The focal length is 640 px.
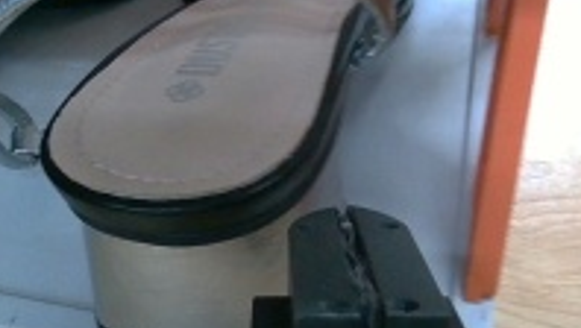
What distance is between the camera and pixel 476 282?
14.2 centimetres

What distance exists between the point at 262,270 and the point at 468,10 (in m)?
0.160

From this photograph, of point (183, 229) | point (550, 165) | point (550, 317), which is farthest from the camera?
point (550, 165)

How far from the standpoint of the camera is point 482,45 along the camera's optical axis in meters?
0.214

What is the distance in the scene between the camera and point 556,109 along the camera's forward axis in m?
0.207

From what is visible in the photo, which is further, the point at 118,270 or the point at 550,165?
the point at 550,165

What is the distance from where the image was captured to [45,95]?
0.210m

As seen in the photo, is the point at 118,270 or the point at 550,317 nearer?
the point at 118,270

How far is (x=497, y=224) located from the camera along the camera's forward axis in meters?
0.139

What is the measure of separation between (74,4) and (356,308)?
0.210 meters

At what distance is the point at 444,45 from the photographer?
8.62 inches

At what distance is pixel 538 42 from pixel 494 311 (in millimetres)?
65

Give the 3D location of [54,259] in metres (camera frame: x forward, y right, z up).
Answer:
(0.161, -0.061, -0.025)

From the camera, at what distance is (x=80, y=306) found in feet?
0.494

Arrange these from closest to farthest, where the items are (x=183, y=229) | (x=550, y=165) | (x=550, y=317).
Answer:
(x=183, y=229), (x=550, y=317), (x=550, y=165)

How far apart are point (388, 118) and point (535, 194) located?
0.048 m

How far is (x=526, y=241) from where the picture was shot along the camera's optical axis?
0.169m

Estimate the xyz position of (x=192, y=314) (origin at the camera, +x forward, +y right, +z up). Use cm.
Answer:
(10.8, -1.7, -2.6)

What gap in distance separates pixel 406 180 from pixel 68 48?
5.13 inches

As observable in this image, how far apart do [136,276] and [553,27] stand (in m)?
0.187

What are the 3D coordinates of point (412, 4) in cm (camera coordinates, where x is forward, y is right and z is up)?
(23.5, 4.4, 5.7)

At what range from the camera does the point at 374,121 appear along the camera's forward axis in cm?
19.3

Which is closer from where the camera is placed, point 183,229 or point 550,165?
point 183,229
